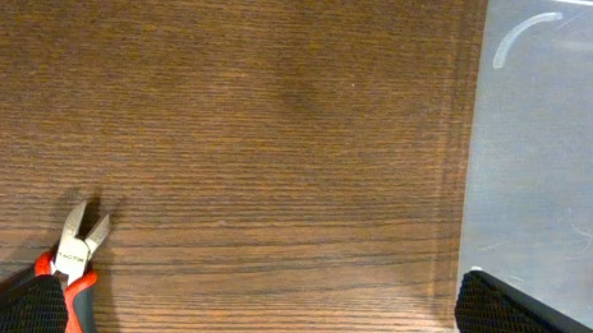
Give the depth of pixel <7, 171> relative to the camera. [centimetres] around 16.6 centimetres
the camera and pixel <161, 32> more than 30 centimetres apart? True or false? false
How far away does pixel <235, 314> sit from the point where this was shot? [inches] around 7.1 inches
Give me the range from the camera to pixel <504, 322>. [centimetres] around 8.3 centimetres
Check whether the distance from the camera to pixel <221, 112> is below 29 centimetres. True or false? true
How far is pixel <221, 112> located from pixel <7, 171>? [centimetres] around 9.4 centimetres
